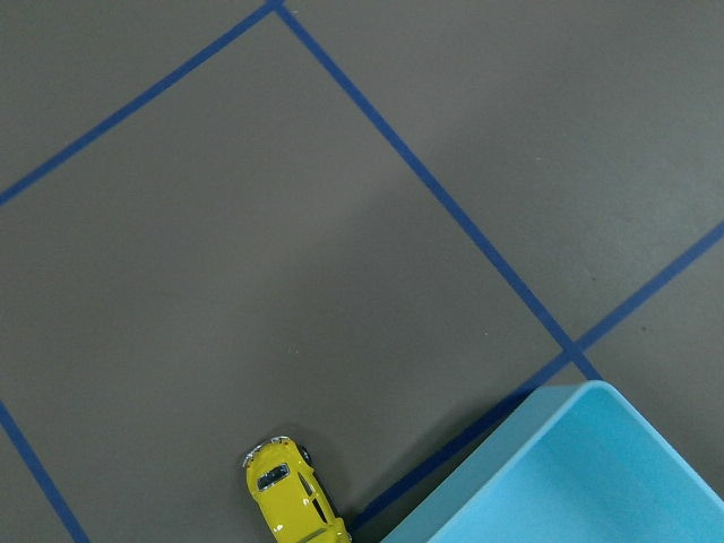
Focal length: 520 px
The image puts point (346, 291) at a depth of 43.4 cm.
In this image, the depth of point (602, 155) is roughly 43.8 cm.
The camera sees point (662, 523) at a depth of 39.7 cm.
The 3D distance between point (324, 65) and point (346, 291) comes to 20.1 cm.
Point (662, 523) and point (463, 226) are 27.4 cm apart.
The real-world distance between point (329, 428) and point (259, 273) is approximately 14.0 cm.
